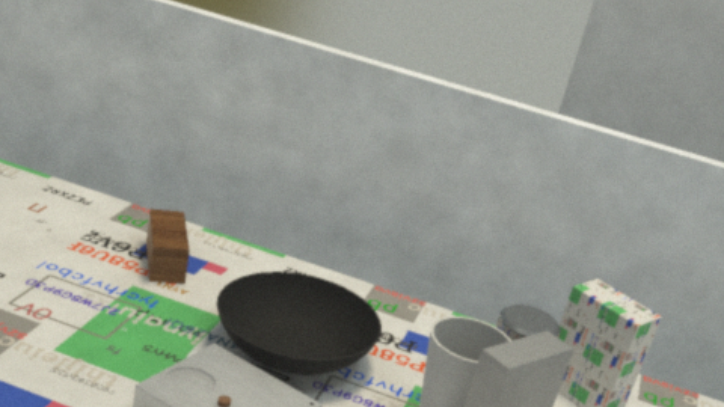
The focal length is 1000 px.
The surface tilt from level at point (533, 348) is 0 deg.
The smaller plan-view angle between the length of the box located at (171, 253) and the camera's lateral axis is 78 deg.
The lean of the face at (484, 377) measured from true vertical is 0 deg.
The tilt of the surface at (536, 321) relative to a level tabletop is 0 deg.
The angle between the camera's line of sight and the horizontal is 23 deg.
